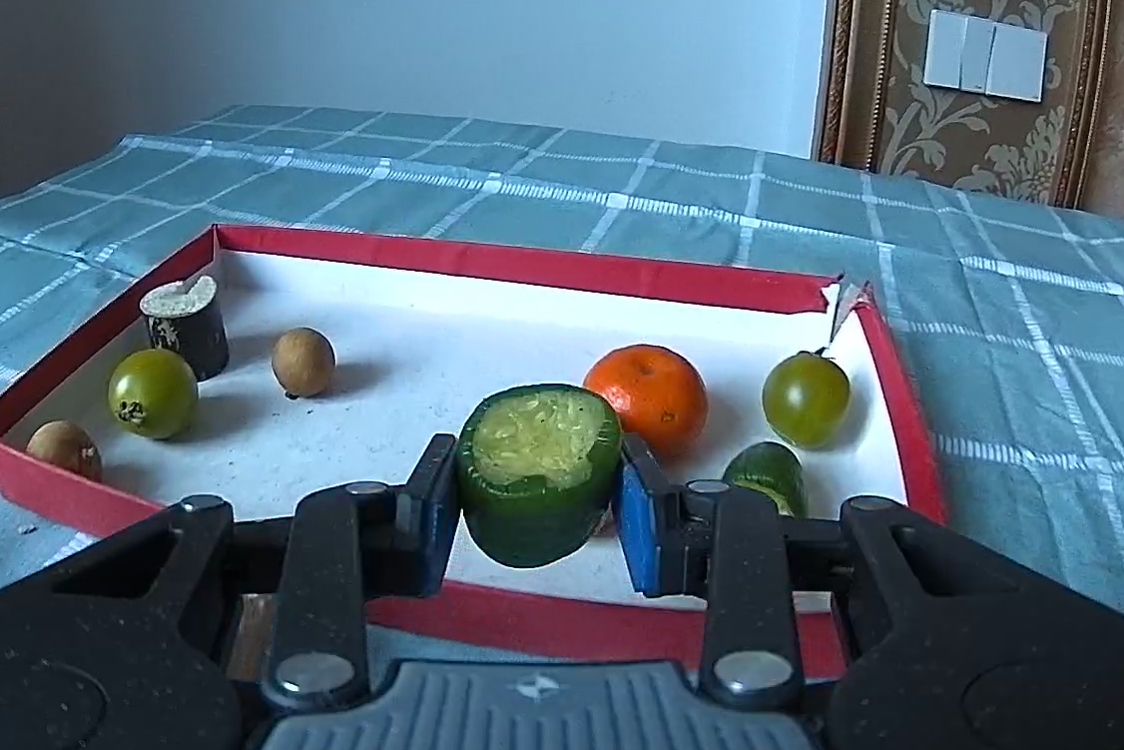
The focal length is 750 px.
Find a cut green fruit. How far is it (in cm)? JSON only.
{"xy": [540, 448], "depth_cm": 12.7}
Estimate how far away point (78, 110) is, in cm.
92.8
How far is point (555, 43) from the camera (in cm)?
85.8
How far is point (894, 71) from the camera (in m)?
0.76
